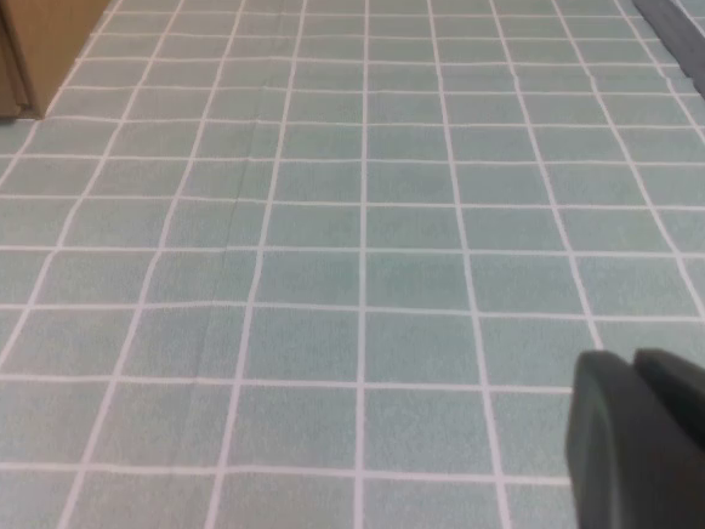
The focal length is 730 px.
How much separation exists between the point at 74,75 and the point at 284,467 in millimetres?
335

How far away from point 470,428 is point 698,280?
0.14 metres

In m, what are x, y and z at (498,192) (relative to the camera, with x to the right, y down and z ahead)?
(0.076, -0.038, 0.386)

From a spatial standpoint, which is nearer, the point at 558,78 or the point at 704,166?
the point at 704,166

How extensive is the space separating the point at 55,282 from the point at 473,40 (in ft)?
1.11

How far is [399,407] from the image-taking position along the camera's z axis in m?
0.28

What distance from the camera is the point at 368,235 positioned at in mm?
357

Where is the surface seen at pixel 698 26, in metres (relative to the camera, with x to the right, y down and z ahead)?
(0.256, -0.177, 0.550)

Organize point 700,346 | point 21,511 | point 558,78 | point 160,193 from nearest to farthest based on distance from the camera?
point 21,511 → point 700,346 → point 160,193 → point 558,78

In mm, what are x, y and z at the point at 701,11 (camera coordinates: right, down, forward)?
(268, -195, 570)

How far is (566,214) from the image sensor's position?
37.2cm

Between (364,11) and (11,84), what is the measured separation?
268mm

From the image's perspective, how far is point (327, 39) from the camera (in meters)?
0.53

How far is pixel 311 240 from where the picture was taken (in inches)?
13.94

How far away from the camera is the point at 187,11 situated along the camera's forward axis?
0.56m

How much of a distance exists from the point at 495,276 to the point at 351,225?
0.249 ft

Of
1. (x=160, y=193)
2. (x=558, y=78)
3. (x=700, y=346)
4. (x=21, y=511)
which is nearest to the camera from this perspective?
(x=21, y=511)

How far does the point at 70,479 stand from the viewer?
25.4cm

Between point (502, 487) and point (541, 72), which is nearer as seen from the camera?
point (502, 487)

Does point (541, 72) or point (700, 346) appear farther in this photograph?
point (541, 72)

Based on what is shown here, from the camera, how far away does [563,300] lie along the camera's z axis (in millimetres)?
324

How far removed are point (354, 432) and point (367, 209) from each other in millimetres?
139

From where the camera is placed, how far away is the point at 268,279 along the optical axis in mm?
333
